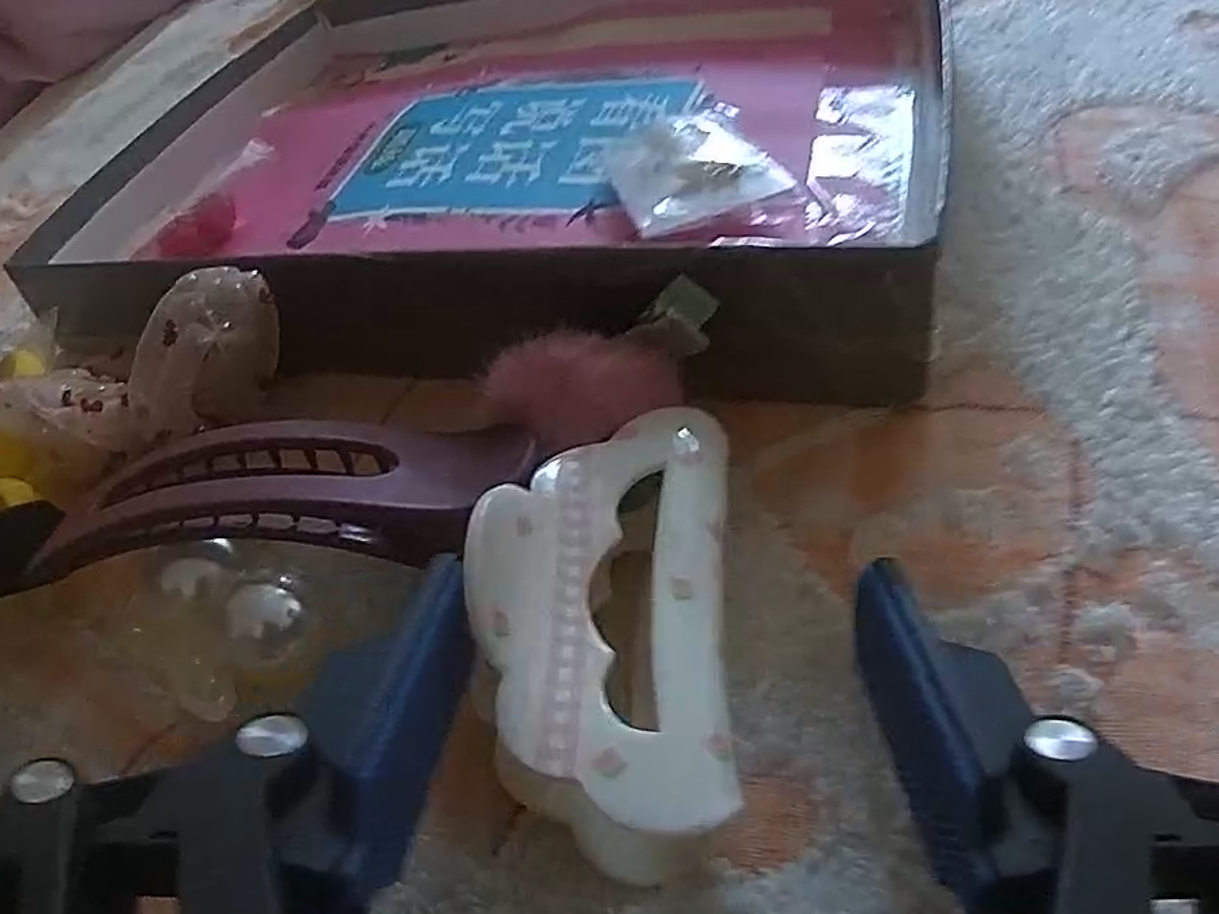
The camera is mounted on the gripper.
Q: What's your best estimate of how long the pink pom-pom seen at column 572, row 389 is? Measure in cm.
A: 3
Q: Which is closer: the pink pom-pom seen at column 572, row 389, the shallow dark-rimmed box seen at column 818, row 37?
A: pink pom-pom
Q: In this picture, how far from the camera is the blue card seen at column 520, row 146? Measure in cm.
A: 27
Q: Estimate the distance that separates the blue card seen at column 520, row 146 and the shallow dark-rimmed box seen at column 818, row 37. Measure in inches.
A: 5
